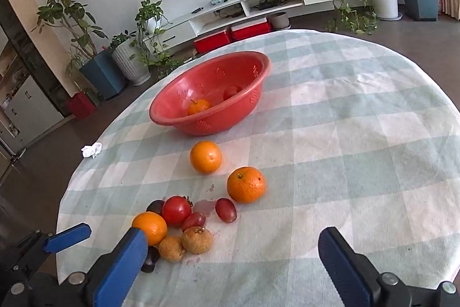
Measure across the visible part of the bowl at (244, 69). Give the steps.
Actual span ≈ 16.6 cm
Edges: (157, 124), (270, 68)
Span in pixels = √((270 - 157)² + (124 - 68)²) = 126 px
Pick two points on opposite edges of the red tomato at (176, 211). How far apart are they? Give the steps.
Actual span ≈ 2.8 cm
Edges: (165, 201), (185, 219)
Span in pixels = √((185 - 165)² + (219 - 201)²) = 27 px
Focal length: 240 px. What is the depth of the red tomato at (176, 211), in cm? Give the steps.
Distance from the camera = focal length · actual span / span in pixels = 240 · 2.8 / 27 = 24.9 cm
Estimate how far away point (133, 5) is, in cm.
191.7
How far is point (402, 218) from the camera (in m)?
0.160
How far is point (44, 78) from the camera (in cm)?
240.2
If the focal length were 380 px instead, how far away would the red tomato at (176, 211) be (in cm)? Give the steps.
Distance from the camera = focal length · actual span / span in pixels = 380 · 2.8 / 27 = 39.4 cm
